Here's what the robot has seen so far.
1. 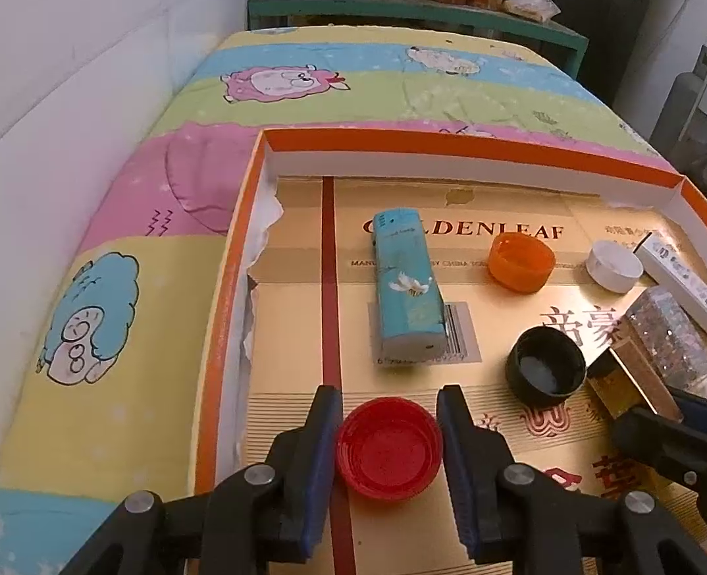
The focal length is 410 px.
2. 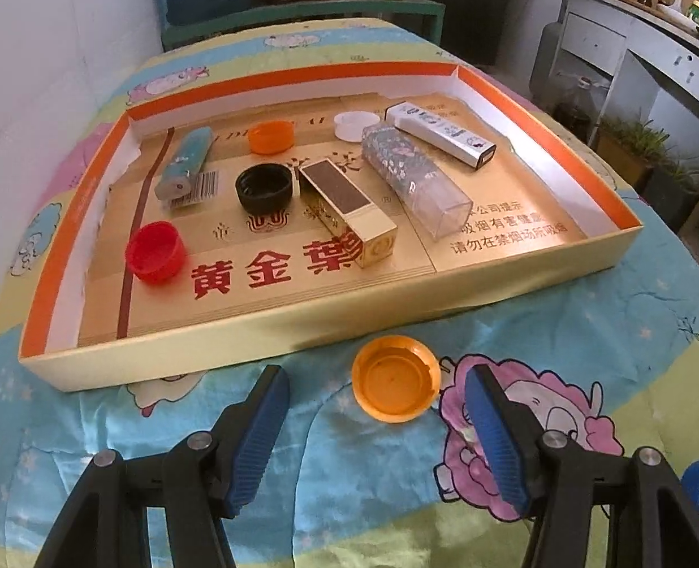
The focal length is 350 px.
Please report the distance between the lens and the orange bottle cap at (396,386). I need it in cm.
approximately 12.0 cm
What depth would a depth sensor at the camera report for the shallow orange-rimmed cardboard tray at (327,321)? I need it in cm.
approximately 11.7 cm
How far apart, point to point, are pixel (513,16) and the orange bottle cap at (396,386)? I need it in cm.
approximately 246.9 cm
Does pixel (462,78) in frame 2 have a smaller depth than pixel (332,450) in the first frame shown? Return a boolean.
false
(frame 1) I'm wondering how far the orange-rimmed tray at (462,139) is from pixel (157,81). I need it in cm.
approximately 28.1 cm
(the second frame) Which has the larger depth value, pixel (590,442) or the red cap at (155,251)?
the red cap at (155,251)
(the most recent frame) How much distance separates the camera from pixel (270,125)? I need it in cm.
approximately 21.2 cm
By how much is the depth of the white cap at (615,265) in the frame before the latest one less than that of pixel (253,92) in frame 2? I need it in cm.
7.7 cm
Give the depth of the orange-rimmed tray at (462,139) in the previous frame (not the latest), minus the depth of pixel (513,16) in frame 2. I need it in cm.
-132.7 cm
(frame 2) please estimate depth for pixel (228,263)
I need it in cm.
approximately 15.6 cm
